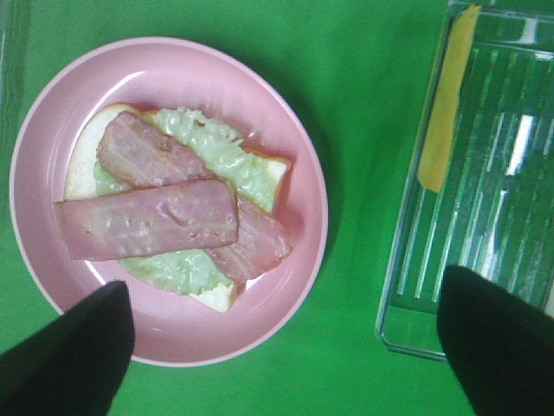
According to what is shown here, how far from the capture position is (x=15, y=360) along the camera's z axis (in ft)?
0.263

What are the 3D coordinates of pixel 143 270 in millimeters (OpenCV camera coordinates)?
(-87, 52, 284)

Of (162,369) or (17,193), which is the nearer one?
(17,193)

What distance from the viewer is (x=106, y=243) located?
0.281 metres

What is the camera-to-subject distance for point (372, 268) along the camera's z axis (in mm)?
291

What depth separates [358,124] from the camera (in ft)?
0.912

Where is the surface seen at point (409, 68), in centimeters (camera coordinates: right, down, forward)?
(8.2, -7.6, 26.9)

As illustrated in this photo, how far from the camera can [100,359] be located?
0.101m

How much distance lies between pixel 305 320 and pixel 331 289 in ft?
0.099

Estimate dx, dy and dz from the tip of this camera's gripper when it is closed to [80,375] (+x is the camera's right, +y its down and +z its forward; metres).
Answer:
(-0.046, 0.000, -0.024)

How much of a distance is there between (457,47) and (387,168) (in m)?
0.092

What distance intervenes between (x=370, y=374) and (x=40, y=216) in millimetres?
252

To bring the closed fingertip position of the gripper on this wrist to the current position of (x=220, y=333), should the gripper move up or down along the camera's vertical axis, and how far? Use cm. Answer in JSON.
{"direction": "down", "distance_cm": 5.8}

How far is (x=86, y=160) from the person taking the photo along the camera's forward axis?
0.278m

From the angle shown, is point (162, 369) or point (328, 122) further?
point (162, 369)

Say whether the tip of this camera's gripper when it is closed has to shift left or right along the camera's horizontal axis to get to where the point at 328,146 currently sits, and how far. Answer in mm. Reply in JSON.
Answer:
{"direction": "right", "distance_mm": 29}

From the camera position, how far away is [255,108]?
27.6 cm

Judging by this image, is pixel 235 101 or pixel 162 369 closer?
pixel 235 101

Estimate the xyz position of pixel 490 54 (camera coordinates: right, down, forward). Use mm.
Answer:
(129, -83, 264)

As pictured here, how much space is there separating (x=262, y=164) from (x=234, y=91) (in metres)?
0.054

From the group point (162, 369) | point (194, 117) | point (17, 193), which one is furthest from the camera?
point (162, 369)

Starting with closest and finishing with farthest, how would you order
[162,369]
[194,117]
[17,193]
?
1. [194,117]
2. [17,193]
3. [162,369]

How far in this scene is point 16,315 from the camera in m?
0.336

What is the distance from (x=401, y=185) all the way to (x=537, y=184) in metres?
0.080

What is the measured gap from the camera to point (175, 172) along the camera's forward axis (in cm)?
26.5

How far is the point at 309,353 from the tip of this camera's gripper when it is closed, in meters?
0.207

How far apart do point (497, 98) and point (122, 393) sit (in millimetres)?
337
